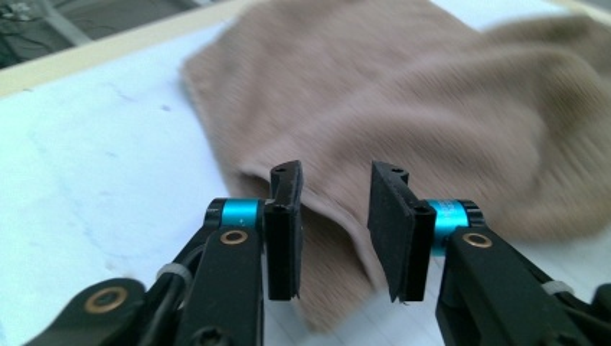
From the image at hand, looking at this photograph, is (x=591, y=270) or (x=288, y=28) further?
(x=288, y=28)

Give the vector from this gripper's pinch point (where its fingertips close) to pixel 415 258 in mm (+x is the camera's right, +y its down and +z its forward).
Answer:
(17, 13, -37)

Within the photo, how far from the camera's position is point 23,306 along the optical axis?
168mm

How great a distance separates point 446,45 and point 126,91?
0.330 metres

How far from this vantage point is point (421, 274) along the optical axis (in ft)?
0.253

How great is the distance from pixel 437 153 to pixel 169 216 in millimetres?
174

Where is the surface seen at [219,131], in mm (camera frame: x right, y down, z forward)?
(-65, -31, 238)

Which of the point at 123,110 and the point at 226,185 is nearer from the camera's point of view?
the point at 226,185

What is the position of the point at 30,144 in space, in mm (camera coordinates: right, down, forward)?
(-207, -21, 234)

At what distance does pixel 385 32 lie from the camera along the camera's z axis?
13.97 inches

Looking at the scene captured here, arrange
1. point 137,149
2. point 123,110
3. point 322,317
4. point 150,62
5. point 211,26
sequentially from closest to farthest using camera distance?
point 322,317 → point 137,149 → point 123,110 → point 150,62 → point 211,26

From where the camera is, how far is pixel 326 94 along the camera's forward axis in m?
0.283

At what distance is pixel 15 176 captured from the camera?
0.708 feet

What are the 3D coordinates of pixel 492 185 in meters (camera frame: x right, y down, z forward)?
(0.112, 0.007, 0.187)

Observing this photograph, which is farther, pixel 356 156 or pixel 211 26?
pixel 211 26

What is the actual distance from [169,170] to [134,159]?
0.029 m

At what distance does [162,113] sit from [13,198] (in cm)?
11.4

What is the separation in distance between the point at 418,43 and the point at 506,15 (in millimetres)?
170

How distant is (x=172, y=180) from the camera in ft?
0.728

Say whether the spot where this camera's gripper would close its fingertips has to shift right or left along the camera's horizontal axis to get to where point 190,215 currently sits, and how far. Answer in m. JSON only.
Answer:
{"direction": "left", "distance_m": 0.086}

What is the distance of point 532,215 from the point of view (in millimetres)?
201

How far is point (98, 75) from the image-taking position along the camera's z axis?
0.286 meters

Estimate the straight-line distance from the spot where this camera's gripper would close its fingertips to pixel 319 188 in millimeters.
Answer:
69

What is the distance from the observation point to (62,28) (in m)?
1.347

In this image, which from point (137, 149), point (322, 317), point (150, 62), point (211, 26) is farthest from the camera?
point (211, 26)

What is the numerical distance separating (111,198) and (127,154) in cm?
3.8

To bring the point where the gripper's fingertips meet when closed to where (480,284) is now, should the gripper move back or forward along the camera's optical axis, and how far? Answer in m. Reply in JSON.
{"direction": "back", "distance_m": 0.056}
